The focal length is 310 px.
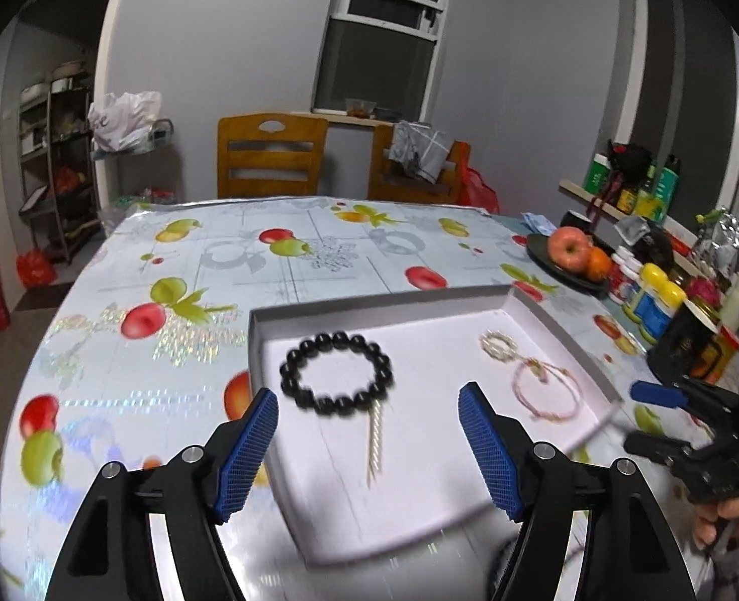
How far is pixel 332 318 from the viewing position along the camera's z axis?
26.7 centimetres

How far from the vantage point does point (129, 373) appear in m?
0.194

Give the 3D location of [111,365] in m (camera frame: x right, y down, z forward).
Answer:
(-0.223, 0.054, 0.194)

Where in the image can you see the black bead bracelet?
(337, 372)

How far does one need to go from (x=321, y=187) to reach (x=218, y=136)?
0.512 meters

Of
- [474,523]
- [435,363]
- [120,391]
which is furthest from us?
[435,363]

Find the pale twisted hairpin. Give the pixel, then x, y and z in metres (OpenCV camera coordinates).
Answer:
(376, 443), at (0.005, 0.095, 0.191)

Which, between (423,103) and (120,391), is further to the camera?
(423,103)

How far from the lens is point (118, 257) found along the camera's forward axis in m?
0.322

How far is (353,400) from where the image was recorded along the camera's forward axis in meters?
0.211

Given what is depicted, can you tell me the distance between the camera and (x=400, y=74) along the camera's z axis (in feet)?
3.727

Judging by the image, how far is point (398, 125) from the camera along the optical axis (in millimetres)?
1088

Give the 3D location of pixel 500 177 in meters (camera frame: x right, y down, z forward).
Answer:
(0.628, -0.598, 1.315)

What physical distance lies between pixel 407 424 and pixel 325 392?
0.216ft

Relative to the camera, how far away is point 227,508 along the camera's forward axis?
6.0 cm

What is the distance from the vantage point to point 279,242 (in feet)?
1.347

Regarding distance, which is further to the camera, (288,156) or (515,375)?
(288,156)

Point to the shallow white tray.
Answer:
(279,315)

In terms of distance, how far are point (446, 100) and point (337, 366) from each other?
1.427 metres

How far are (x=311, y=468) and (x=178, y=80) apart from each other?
134.3cm
